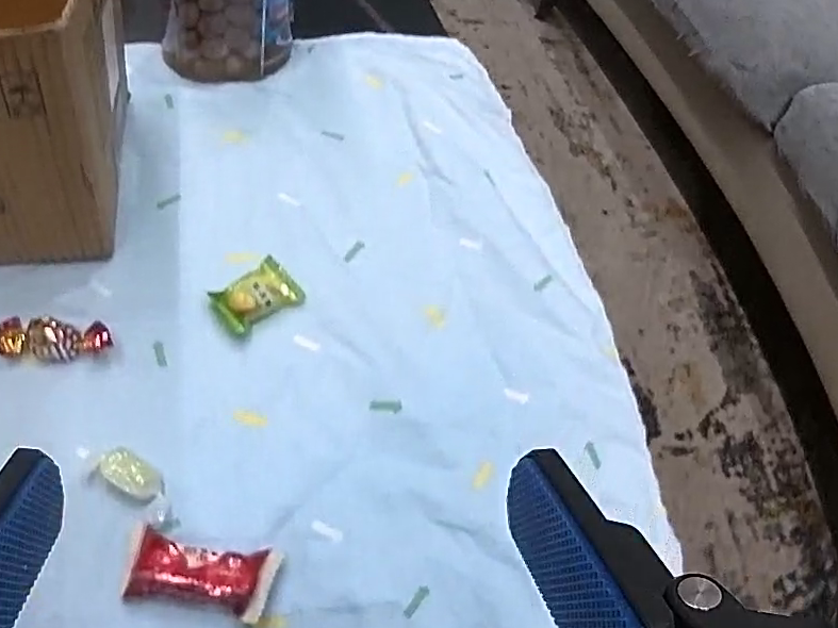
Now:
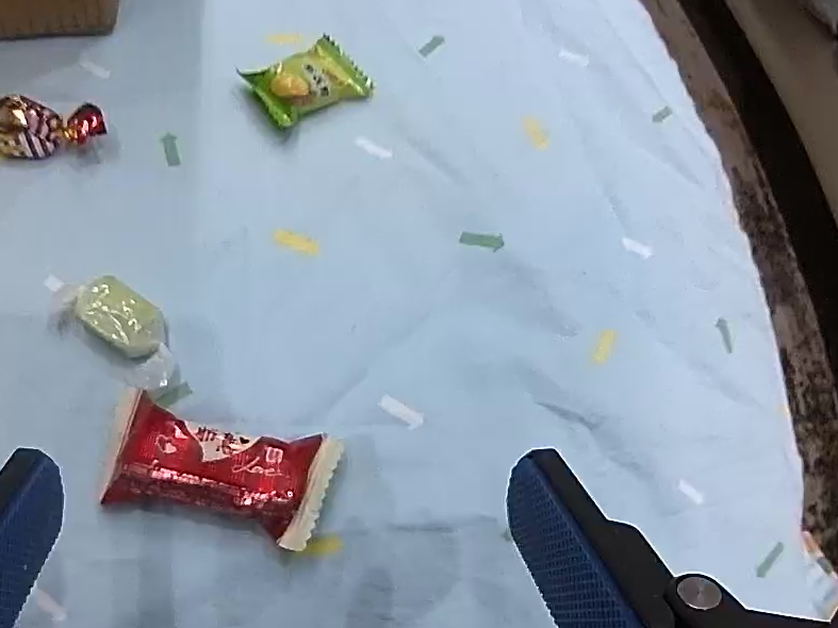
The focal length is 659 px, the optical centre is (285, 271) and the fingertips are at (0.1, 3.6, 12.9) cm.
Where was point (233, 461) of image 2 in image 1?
[207, 567]
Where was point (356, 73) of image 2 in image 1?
[292, 285]
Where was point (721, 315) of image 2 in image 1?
[590, 439]
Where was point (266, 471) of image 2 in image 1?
[230, 572]
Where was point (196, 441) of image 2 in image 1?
[183, 554]
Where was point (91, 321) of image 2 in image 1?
[110, 479]
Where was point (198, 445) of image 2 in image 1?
[184, 557]
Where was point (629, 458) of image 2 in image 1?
[503, 554]
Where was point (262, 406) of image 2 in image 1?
[229, 532]
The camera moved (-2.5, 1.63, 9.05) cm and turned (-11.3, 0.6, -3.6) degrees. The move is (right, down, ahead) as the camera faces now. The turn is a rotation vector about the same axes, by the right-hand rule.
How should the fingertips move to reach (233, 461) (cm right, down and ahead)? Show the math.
Same point in image 1: (207, 567)
Lens distortion: too large to triangulate
Depth ≈ 16.4 cm
Right of the camera ≈ -1.4 cm
Down from the camera ≈ 4.9 cm
From the fingertips = (right, down, depth) - fingertips = (-1.4, 4.9, 16.4) - (0.1, 3.6, 12.9) = (-1.5, 1.3, 3.5) cm
Would the fingertips close on that exact spot? no
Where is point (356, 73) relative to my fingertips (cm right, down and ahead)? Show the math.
Same point in image 1: (292, 285)
Lens distortion: too large to triangulate
Depth ≈ 23.9 cm
Right of the camera ≈ 2.6 cm
Down from the camera ≈ -7.4 cm
From the fingertips = (right, down, depth) - fingertips = (2.6, -7.4, 23.9) - (0.1, 3.6, 12.9) = (2.5, -11.0, 11.0) cm
Would the fingertips close on that exact spot? no
